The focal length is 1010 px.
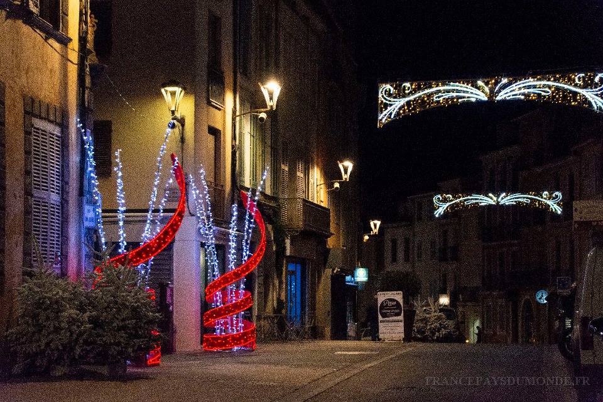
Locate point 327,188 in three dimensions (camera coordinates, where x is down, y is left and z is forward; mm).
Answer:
(-546, -1105, 42906)

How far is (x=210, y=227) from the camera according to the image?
26734 mm

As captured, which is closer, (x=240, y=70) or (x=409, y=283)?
(x=240, y=70)

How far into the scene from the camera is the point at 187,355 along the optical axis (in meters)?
22.3

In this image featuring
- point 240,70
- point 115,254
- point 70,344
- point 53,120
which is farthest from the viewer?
point 240,70

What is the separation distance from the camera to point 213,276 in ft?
90.5

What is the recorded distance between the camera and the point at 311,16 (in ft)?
129

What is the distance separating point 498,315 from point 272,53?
1629 inches

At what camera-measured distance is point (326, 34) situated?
4262 cm

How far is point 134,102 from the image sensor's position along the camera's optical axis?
2648 cm

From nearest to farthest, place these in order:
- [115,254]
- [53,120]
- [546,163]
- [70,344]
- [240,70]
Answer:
[70,344] < [53,120] < [115,254] < [240,70] < [546,163]

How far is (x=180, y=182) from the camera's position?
21.6 meters

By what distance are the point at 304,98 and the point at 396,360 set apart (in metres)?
19.9

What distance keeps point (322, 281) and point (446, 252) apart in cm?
3911

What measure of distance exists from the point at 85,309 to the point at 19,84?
392cm

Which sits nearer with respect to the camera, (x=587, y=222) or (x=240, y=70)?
(x=587, y=222)

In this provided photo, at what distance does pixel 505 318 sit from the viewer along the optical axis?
225 feet

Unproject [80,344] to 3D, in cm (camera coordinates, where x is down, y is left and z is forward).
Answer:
(207, 319, 1459)

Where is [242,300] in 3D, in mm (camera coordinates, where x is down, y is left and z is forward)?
(2298, 1370, 23359)

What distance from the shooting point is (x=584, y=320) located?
11.6 m

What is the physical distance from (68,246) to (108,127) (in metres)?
9.10

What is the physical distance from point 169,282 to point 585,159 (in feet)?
119

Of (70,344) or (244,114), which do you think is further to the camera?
(244,114)
